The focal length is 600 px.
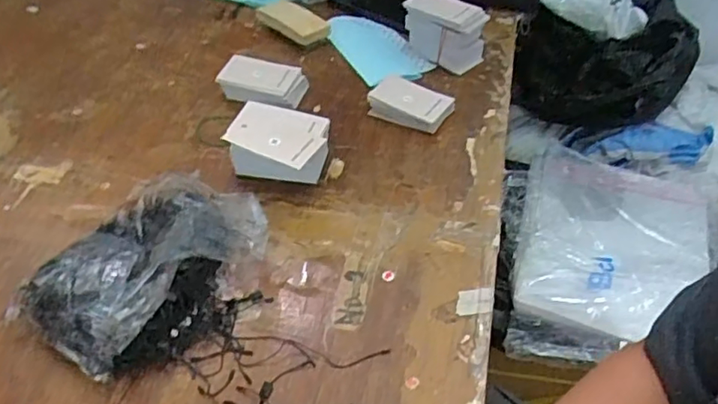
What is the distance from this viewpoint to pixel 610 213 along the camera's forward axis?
1.05 m

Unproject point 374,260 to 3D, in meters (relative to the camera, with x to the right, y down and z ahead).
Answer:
(0.014, 0.050, 0.506)

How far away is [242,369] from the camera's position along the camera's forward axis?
16.88 inches

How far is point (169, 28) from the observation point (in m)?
0.79

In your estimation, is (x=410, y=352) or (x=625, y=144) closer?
(x=410, y=352)

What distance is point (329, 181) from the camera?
0.58 meters

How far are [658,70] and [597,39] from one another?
147 millimetres

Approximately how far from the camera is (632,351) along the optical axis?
37.9cm

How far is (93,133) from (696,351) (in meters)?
0.57

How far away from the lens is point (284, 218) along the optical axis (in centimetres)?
53.8

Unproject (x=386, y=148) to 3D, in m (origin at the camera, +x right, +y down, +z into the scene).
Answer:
(0.029, -0.055, 0.613)

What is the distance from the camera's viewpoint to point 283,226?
0.53m

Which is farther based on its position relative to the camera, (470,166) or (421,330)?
(470,166)

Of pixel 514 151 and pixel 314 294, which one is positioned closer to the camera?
pixel 314 294

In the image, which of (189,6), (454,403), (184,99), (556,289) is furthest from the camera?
(556,289)

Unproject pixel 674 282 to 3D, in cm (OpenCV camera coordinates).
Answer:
(50.9, 13.1, 92.8)

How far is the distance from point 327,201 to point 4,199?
29.0cm

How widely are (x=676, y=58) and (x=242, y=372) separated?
1.04 metres

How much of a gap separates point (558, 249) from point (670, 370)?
0.65 m

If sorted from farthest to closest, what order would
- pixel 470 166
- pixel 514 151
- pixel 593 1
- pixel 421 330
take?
pixel 514 151 → pixel 593 1 → pixel 470 166 → pixel 421 330

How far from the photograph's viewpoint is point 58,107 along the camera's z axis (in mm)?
670

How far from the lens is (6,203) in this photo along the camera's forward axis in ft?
1.81

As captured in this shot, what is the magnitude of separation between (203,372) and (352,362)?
0.348ft
